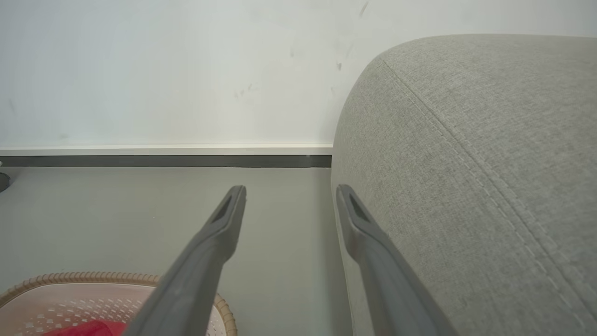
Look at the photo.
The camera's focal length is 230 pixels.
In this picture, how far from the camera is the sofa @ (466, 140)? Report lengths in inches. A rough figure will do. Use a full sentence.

From the lens, the sofa @ (466, 140) is about 5 inches away.

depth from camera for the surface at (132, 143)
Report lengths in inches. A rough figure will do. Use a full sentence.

The estimated depth of the surface at (132, 143) from the camera is 20 inches.

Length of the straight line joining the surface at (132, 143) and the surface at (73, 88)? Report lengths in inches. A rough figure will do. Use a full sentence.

From the surface at (132, 143) to the surface at (73, 88) it is 6 inches.

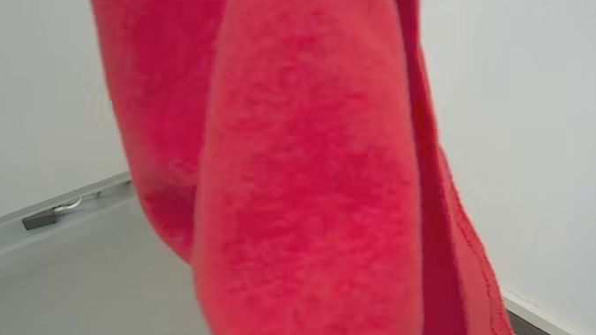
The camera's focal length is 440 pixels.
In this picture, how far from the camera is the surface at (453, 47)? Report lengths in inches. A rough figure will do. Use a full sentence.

From the lens, the surface at (453, 47) is about 22 inches away.

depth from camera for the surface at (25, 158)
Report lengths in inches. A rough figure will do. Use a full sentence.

The estimated depth of the surface at (25, 158) from the camera is 32 inches.

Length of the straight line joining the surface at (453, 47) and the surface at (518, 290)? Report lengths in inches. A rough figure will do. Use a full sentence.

From the surface at (453, 47) to the surface at (518, 290) it is 14 inches.

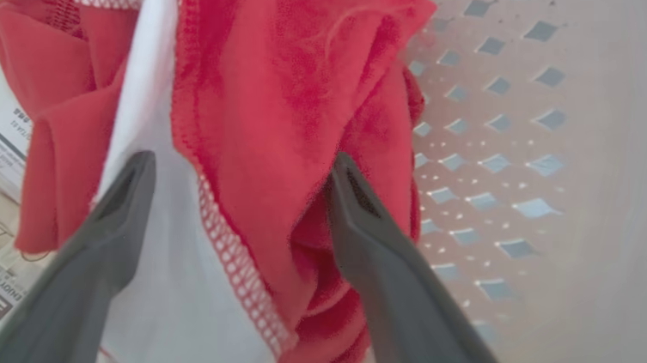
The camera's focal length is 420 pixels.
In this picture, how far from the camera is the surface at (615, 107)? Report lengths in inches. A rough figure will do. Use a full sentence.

From the lens, the surface at (615, 107) is about 4 inches away.

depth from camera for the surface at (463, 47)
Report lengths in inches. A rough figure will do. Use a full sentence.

The estimated depth of the surface at (463, 47) from the camera is 5 inches.

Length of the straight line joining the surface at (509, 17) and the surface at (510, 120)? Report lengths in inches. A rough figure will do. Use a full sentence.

From the surface at (509, 17) to the surface at (510, 120) it is 1 inch.

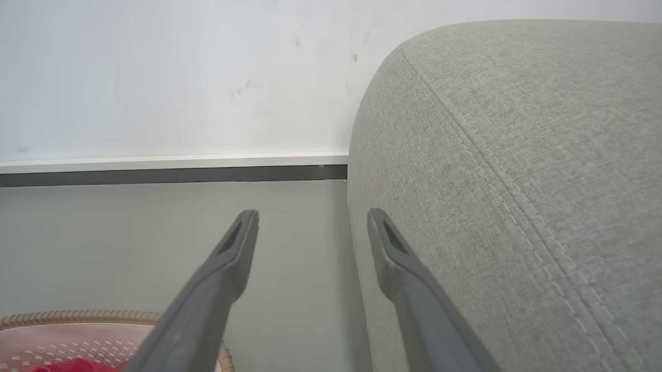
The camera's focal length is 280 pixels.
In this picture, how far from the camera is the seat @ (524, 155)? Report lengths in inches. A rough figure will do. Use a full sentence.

From the lens, the seat @ (524, 155) is about 5 inches away.

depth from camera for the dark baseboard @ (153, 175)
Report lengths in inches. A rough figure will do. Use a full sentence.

The estimated depth of the dark baseboard @ (153, 175) from the camera is 21 inches.

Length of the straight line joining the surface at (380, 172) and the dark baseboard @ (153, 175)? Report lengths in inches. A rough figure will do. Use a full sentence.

From the surface at (380, 172) to the dark baseboard @ (153, 175) it is 20 inches.

